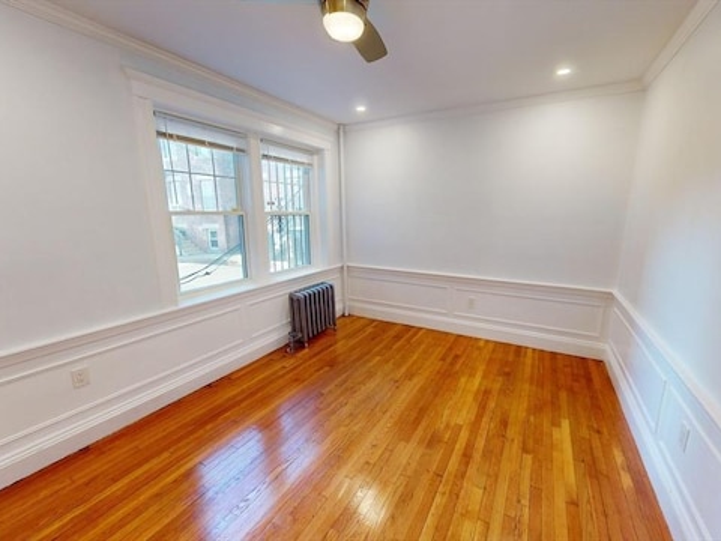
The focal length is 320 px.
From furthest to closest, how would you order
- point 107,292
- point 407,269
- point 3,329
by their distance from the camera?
point 407,269 → point 107,292 → point 3,329

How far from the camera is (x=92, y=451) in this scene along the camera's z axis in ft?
6.72

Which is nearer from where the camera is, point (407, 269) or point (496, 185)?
point (496, 185)

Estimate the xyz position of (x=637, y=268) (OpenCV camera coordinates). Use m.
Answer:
(2.06, -0.02, 2.22)

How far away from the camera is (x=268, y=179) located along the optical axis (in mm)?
3298

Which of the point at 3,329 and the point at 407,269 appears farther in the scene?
the point at 407,269

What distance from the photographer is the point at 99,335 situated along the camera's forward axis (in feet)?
6.85

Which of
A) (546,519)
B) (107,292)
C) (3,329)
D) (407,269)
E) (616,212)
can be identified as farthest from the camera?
(407,269)

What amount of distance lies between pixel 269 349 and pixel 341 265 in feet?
4.76

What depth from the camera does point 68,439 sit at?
6.61 ft

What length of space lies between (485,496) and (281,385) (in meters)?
1.71

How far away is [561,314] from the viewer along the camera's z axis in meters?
3.04

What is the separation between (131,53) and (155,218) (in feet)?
3.29

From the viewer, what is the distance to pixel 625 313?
92.3 inches

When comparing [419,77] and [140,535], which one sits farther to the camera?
[419,77]

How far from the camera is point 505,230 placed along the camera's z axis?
3.19m

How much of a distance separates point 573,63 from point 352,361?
2958mm

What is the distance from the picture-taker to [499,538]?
1369 mm

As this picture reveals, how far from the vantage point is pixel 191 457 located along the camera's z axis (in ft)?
6.44

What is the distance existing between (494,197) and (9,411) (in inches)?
148

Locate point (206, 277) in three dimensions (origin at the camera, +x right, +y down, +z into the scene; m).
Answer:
(-1.30, 0.06, 2.90)

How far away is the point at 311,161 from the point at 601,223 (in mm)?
3061

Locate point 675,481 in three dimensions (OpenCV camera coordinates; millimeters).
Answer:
(1467, 978, 1377)
